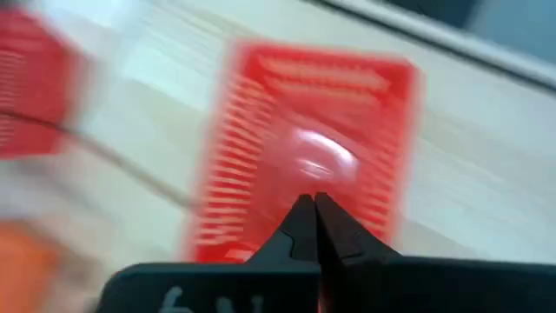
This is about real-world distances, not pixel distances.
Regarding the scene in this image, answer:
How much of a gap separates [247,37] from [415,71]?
0.160 m

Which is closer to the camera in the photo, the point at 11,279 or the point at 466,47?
the point at 466,47

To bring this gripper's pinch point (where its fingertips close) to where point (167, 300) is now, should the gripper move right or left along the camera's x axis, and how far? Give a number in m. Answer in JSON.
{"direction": "left", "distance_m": 0.025}

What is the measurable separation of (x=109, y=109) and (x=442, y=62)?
0.372 metres

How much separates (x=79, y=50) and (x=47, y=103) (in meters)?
0.082

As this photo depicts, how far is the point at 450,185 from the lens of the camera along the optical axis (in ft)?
0.788

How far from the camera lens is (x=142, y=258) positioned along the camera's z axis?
1.010ft

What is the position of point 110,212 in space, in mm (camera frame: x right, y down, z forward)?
(-200, 64, 326)

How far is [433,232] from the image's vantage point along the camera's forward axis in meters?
0.235

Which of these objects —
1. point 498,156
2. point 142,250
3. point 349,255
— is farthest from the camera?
point 142,250

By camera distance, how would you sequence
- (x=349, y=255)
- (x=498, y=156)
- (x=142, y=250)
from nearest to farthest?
(x=349, y=255) < (x=498, y=156) < (x=142, y=250)

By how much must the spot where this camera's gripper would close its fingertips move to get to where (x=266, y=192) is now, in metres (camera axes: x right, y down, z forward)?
(-0.025, 0.012, 0.137)

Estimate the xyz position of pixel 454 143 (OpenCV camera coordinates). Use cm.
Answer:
(15.0, -1.2, 24.4)

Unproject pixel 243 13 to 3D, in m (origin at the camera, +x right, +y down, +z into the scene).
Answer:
(-0.039, -0.144, 0.281)

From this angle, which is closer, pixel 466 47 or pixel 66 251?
pixel 466 47

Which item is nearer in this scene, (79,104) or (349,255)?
(349,255)

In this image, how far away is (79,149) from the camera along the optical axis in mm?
349

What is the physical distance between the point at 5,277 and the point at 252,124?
354 millimetres

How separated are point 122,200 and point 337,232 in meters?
0.324

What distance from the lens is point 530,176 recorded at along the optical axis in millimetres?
227

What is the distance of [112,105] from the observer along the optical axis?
1.142ft

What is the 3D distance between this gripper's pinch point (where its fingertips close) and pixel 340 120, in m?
0.148

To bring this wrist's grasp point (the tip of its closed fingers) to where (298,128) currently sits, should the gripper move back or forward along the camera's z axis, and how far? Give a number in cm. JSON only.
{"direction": "forward", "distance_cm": 13.9}

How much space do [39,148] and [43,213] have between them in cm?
8.1

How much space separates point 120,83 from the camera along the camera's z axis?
13.84 inches

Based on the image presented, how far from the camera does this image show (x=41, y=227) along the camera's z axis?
0.342 m

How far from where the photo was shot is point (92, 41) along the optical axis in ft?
1.226
